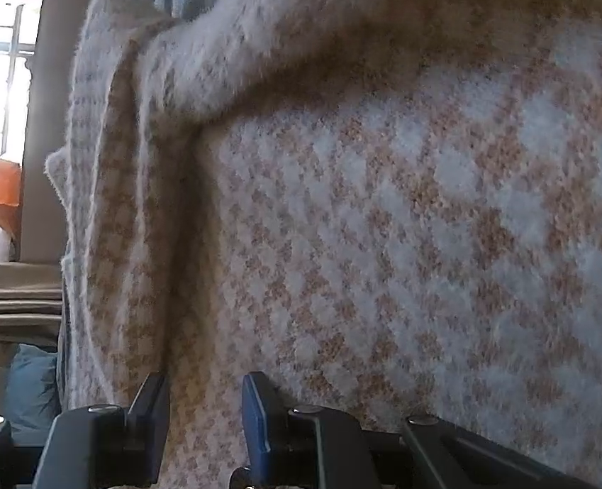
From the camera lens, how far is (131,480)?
0.293 ft

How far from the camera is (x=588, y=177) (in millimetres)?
76

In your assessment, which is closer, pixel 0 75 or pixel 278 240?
pixel 278 240

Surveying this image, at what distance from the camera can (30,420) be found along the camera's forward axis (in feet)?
3.353

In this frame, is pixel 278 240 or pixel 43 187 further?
pixel 43 187

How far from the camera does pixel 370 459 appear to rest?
8.0cm

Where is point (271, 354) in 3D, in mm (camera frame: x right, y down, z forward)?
(-9, 33, 157)

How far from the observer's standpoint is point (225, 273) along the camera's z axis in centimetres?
18.7

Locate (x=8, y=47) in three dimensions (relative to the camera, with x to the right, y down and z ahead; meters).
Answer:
(-1.175, -0.834, 1.835)

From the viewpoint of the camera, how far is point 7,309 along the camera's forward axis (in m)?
1.535

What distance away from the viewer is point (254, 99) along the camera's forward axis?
0.168 meters

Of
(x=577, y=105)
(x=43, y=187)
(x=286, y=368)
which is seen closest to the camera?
(x=577, y=105)

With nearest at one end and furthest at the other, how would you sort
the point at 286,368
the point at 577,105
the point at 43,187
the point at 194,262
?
1. the point at 577,105
2. the point at 286,368
3. the point at 194,262
4. the point at 43,187

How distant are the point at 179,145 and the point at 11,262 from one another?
1767mm

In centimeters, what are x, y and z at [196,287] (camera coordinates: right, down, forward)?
(-4.2, 1.7, 21.0)

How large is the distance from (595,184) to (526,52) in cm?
2.9

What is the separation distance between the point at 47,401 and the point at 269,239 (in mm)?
1136

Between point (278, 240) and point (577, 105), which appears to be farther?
point (278, 240)

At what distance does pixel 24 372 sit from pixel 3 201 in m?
0.733

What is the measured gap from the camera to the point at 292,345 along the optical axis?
0.149 m

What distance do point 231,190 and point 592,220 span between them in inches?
5.09

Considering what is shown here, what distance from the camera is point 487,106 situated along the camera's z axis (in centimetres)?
9.5

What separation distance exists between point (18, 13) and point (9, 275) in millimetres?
1050
